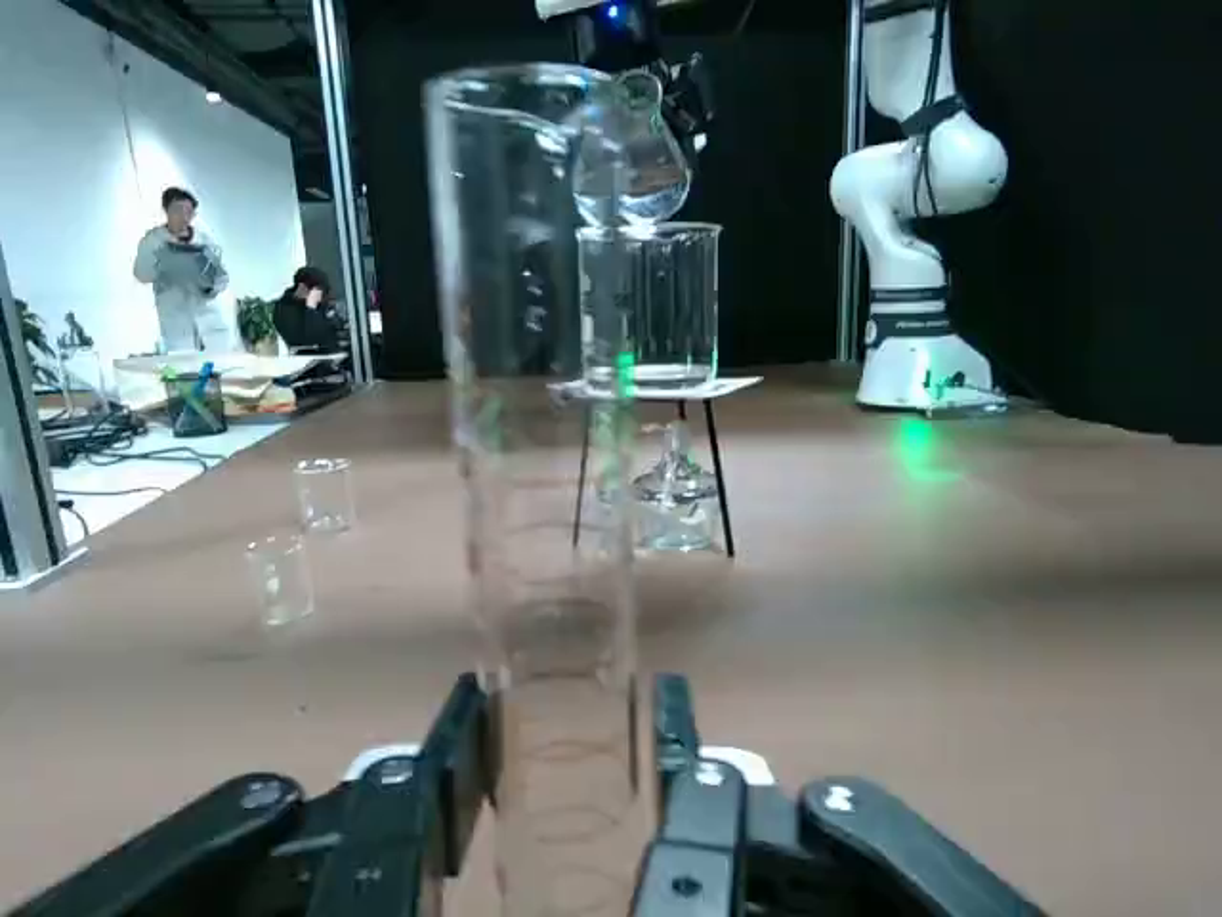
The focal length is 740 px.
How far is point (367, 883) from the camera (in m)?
0.078
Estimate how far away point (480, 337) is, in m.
0.114
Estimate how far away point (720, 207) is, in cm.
168.2
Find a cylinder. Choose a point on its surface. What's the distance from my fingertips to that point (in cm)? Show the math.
Where the fingertips would meet: at (575, 709), depth ≈ 15.6 cm
Cylinder: at (548, 545), depth ≈ 12.1 cm
Ahead = object depth − fingertip depth = 12.1 − 15.6 = -3.5 cm
Right of the fingertips ≈ -0.2 cm
Down from the fingertips ≈ -3.8 cm
Total distance = √(ahead² + right² + down²) = √((-3.5)² + (-0.2)² + (-3.8)²) = 5.2 cm
